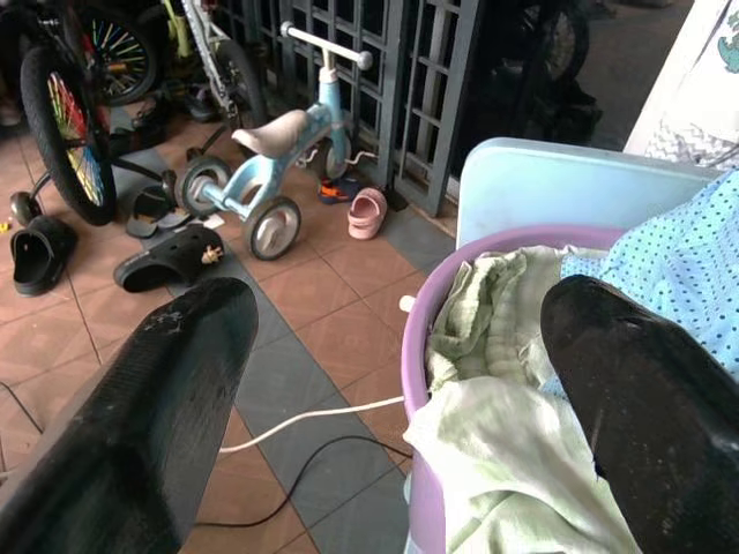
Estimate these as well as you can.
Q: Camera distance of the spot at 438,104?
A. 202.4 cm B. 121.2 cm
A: B
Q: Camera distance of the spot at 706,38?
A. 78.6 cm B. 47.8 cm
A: A
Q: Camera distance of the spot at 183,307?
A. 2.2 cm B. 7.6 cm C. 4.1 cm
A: B
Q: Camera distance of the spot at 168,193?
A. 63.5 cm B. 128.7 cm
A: B
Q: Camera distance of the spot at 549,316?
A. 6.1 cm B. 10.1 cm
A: B
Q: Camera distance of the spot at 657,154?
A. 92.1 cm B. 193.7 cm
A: A
